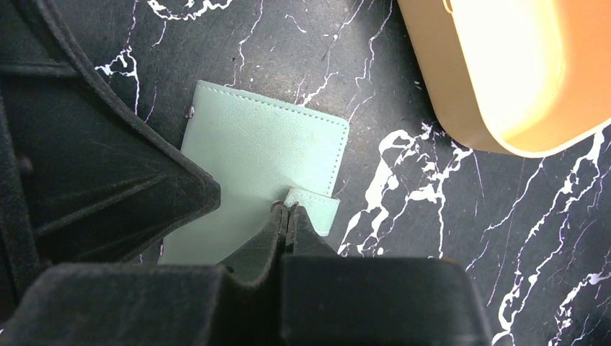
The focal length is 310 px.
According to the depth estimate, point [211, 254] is 6.3 inches from the camera.
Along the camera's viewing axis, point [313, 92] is 6.7 inches out.
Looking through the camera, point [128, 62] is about 5.9 inches away.
